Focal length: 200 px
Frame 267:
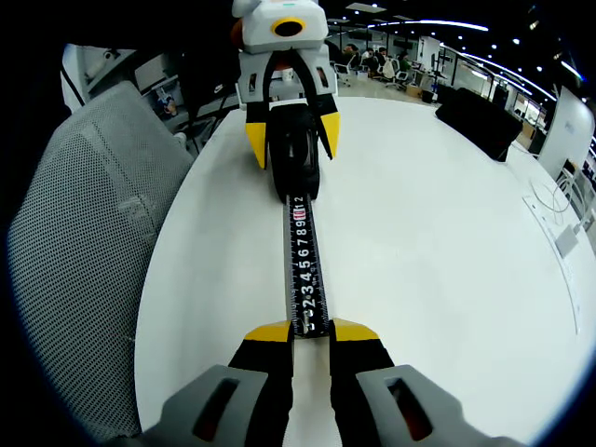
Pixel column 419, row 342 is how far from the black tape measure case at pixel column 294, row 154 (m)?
0.181m

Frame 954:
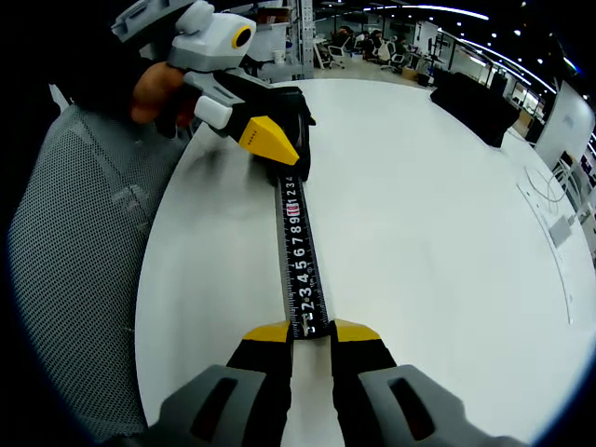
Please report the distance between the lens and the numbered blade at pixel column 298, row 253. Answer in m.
0.139m

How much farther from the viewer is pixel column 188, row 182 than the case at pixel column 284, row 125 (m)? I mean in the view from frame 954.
0.054m

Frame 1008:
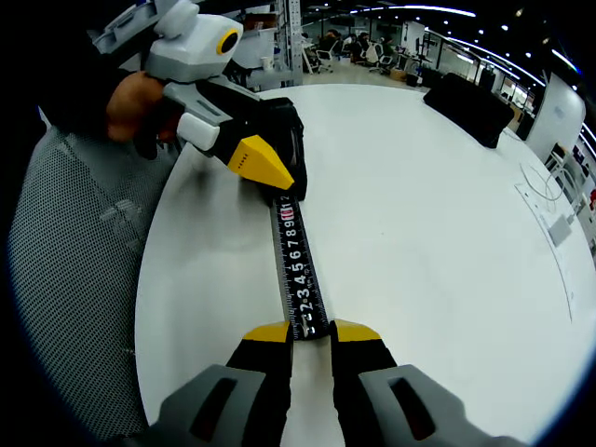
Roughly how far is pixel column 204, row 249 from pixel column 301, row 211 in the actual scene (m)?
0.096m

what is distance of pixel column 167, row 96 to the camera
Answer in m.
0.101m

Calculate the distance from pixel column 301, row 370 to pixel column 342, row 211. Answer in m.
0.137m

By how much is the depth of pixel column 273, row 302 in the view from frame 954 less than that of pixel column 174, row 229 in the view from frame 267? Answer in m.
0.052m

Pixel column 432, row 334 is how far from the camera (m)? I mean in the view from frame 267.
0.109m

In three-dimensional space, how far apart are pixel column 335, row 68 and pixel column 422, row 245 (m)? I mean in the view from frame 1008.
4.736m

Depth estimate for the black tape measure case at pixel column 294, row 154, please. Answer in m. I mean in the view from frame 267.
0.162m

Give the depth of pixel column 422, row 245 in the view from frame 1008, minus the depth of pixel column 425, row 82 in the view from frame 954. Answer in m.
-2.455m

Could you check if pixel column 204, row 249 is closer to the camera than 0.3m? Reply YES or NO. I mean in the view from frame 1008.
YES

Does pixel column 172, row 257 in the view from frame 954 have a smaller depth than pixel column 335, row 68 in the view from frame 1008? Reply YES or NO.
YES

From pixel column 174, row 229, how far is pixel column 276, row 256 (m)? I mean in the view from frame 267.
0.127m

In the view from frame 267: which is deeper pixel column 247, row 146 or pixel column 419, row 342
Pixel column 247, row 146

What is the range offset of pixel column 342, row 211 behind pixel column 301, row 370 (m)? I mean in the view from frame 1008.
0.073m

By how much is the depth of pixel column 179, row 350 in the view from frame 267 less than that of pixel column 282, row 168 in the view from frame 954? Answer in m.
0.071m

